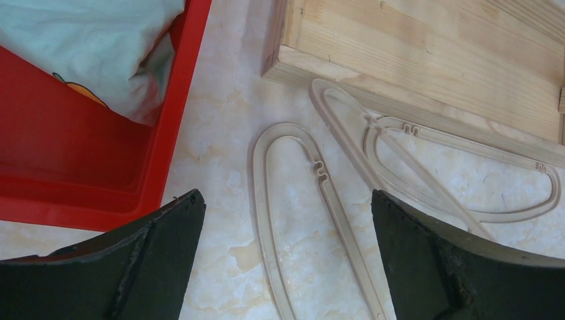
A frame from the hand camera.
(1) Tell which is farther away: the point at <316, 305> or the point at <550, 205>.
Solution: The point at <550, 205>.
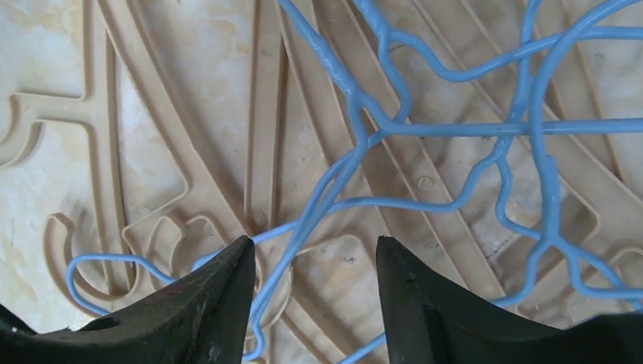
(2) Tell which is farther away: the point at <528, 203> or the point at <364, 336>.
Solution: The point at <364, 336>.
